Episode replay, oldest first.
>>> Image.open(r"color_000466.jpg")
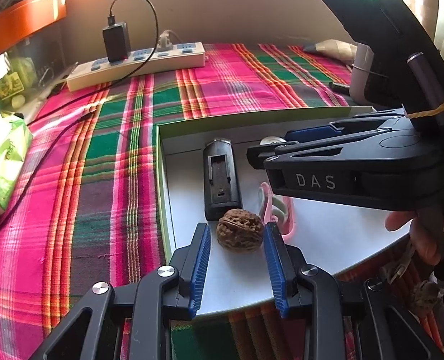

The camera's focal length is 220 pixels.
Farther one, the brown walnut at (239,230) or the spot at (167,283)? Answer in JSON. {"result": "brown walnut at (239,230)"}
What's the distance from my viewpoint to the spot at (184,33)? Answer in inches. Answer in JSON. {"result_in": 17.4}
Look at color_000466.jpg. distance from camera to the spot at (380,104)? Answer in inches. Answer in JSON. {"result_in": 9.9}
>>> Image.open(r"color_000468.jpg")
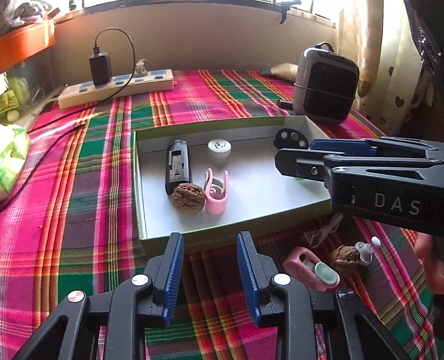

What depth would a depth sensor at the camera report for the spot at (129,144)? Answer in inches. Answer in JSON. {"result_in": 10.5}
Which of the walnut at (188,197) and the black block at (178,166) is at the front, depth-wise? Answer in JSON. {"result": "walnut"}
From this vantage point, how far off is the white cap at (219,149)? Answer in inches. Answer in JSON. {"result_in": 9.5}
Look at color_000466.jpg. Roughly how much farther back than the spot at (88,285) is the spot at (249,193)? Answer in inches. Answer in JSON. {"result_in": 1.9}
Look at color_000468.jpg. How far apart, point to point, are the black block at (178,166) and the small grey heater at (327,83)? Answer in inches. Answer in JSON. {"result_in": 11.1}
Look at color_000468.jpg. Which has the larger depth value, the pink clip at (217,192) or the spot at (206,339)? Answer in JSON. {"result": "pink clip at (217,192)"}
